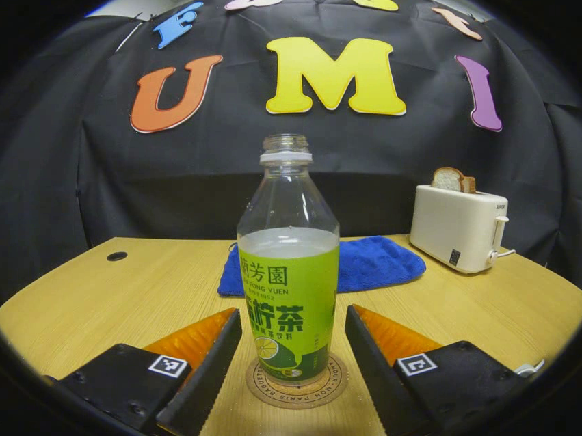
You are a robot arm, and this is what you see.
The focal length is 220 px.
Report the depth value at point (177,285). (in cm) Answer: 29.0
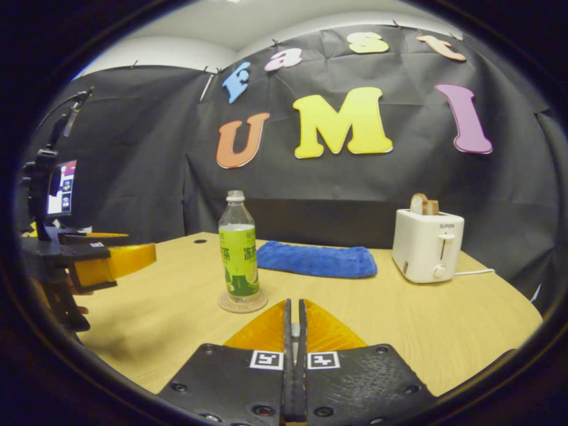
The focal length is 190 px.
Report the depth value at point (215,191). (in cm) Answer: 90.5
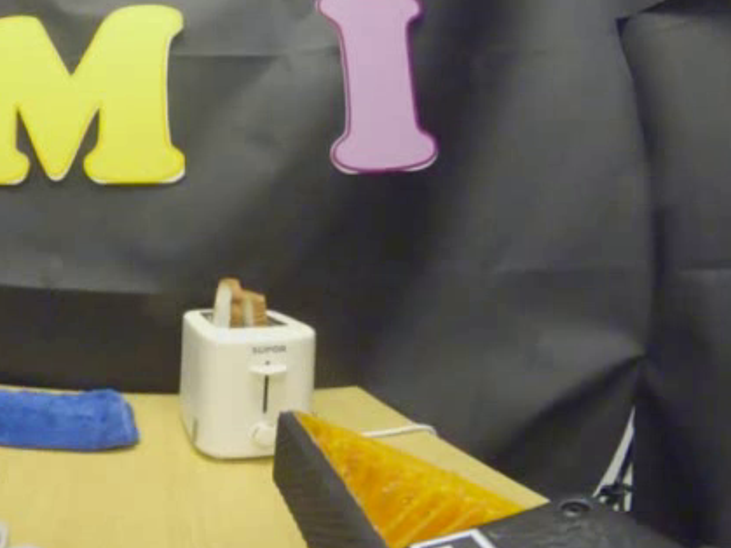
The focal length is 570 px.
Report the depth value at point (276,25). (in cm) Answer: 75.5
